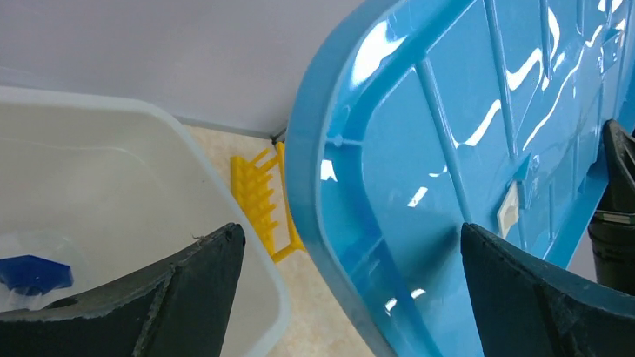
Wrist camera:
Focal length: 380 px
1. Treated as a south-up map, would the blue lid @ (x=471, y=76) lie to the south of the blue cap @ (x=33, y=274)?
yes
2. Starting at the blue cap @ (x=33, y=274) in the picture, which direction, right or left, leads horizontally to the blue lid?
right
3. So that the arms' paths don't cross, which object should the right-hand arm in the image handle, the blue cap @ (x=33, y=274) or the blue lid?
the blue lid
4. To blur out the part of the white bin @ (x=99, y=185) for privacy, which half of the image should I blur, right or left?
left
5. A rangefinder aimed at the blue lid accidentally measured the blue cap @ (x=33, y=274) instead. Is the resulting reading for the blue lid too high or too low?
too high
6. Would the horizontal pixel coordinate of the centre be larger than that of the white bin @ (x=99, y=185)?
yes
